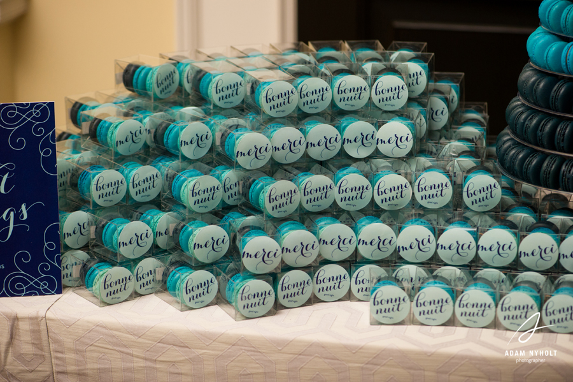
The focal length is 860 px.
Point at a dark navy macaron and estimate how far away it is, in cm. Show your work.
Location: (551, 171)
Opposite edges: (547, 187), (556, 155)
Span in pixels = √((556 − 547)² + (187 − 155)²) = 33 px
Real span ≈ 4.2 cm
Distance from the camera = focal length × real span ÷ span in pixels = 860 × 4.2 ÷ 33 = 109.5 cm
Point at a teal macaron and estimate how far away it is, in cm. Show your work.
Location: (88, 180)
Opposite edges: (80, 194), (95, 165)
Span in pixels = √((95 − 80)² + (194 − 165)²) = 33 px
Real span ≈ 4.3 cm
Distance from the camera = focal length × real span ÷ span in pixels = 860 × 4.3 ÷ 33 = 112.1 cm
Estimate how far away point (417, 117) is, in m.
1.178
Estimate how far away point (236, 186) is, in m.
1.125
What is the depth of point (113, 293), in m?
1.111
